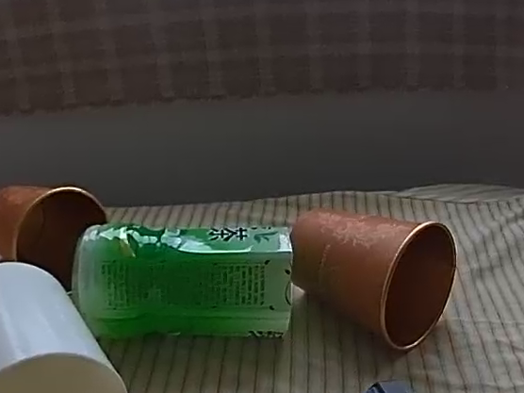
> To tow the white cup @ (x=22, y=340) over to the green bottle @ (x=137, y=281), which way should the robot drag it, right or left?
Right.
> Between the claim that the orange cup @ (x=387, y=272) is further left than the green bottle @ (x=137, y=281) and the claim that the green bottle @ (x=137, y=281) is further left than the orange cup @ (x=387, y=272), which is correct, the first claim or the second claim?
The second claim.
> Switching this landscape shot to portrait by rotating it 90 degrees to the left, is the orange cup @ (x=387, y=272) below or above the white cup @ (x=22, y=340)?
Above.
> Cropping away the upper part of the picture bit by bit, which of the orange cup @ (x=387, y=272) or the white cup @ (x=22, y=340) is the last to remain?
The white cup.
